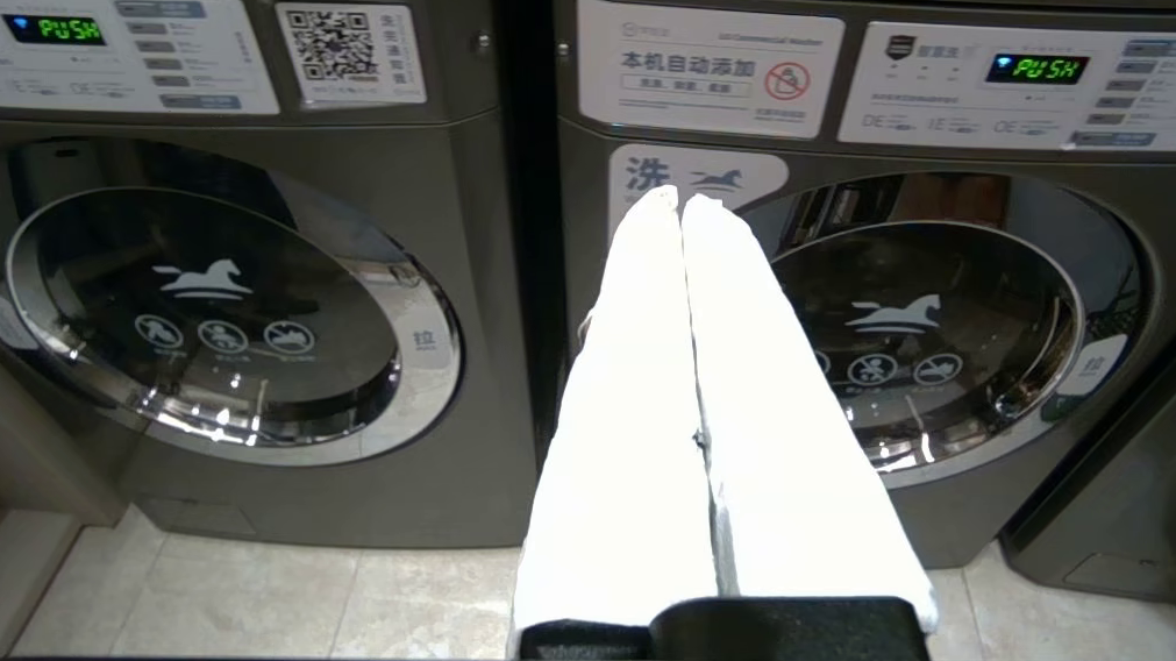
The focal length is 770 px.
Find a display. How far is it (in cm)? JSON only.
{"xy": [33, 27], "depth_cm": 56.6}
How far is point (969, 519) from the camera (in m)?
1.107
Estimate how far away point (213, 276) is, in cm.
79.6
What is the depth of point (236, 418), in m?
0.983
